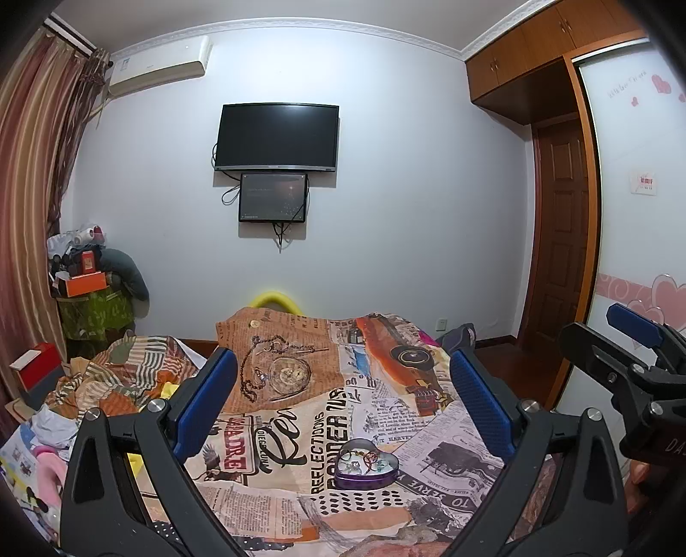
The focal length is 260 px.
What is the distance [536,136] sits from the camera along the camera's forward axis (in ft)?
5.292

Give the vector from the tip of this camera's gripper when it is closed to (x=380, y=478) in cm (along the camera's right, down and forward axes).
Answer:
(5.3, 26.1, 16.9)

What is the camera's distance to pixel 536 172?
1.700m

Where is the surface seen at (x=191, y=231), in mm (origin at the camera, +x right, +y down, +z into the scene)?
(-952, -278, 1439)

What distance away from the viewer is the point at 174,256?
144.0 centimetres

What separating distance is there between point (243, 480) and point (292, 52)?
6.982 feet

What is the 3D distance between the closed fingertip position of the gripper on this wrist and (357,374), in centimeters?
61.1

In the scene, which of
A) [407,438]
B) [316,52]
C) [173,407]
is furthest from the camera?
[316,52]

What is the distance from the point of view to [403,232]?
1.702 meters

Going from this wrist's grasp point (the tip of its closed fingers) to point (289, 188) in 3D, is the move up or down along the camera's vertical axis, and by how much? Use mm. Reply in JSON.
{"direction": "up", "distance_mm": 538}

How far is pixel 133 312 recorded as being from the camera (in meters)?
1.422

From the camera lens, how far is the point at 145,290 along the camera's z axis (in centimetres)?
138.3

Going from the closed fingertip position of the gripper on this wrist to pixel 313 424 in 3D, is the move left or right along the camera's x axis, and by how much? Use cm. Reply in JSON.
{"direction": "left", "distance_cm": 6.1}

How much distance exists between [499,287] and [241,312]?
199.6 cm

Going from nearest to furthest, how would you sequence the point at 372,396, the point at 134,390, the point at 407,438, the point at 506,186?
the point at 407,438
the point at 372,396
the point at 134,390
the point at 506,186

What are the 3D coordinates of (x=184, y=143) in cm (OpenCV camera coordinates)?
(-102.4, -85.1, 131.3)

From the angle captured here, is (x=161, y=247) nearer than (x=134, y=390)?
No

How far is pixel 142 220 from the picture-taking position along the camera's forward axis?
134.2 centimetres

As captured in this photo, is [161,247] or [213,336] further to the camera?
[213,336]

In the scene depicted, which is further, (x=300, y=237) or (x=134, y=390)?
(x=300, y=237)

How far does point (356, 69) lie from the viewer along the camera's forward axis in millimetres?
1414

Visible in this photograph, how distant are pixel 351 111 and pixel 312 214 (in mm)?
741

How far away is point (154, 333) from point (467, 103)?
9.622 feet

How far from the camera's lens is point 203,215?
1.439 m

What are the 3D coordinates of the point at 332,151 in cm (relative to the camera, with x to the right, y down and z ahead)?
(-6.4, -74.4, 145.3)

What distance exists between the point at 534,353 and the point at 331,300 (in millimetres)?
1798

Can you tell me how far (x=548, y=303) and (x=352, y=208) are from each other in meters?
1.739
